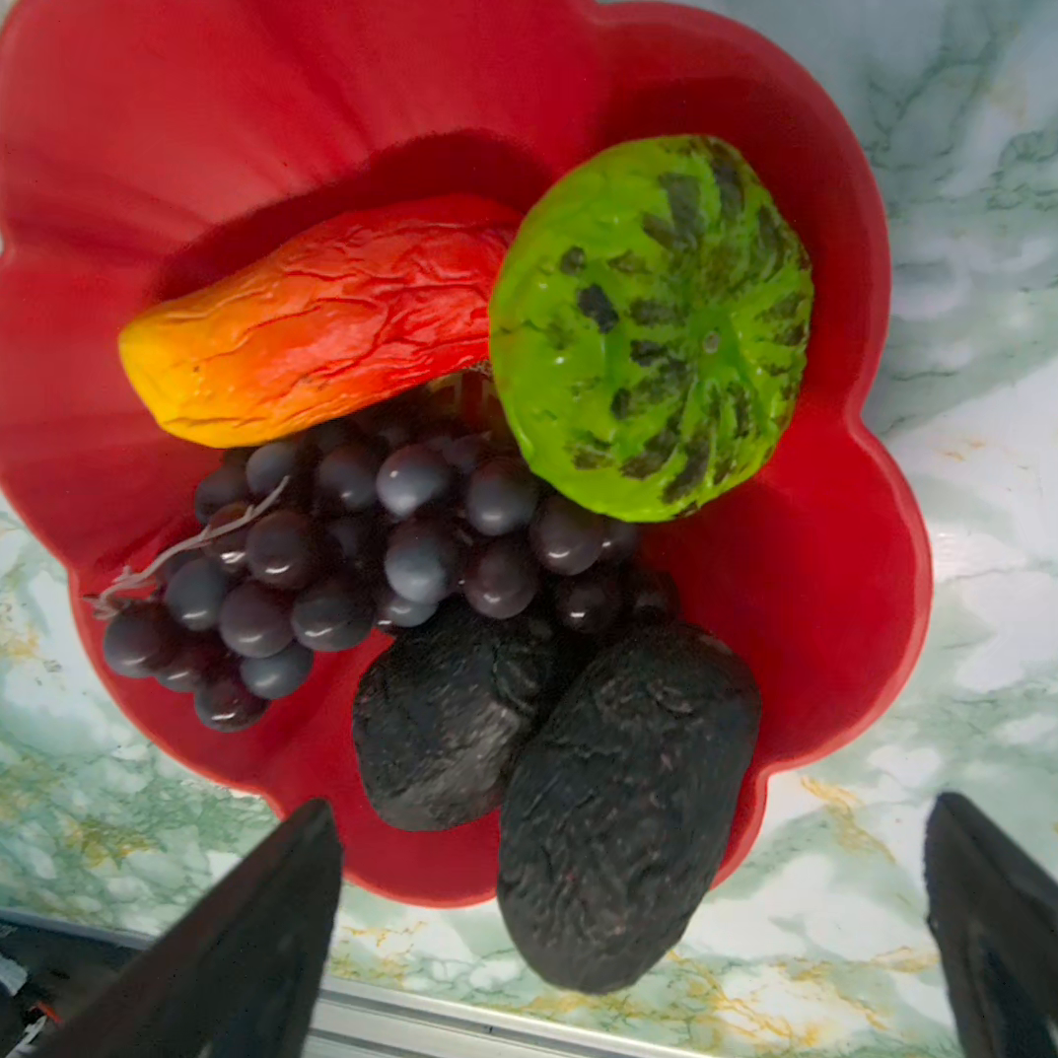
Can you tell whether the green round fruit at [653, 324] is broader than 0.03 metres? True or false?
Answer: True
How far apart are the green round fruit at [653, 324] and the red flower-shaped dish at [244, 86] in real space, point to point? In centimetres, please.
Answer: 12.1 centimetres
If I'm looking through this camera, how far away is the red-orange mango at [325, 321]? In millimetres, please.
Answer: 156 millimetres
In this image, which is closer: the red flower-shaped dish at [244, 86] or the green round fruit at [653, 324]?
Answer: The green round fruit
